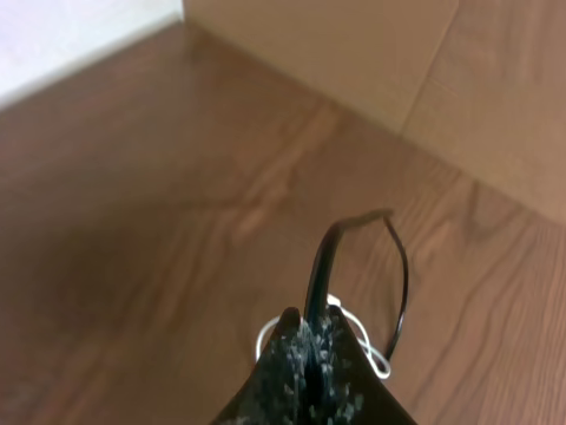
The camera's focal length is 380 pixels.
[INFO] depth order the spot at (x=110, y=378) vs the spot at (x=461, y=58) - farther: the spot at (x=461, y=58)
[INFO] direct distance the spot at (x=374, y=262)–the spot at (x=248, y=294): 13.8 centimetres
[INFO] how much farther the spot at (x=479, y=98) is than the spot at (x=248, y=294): 6.7 centimetres
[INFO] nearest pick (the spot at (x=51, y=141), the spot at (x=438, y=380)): the spot at (x=438, y=380)
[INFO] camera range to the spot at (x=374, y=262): 40.7 centimetres
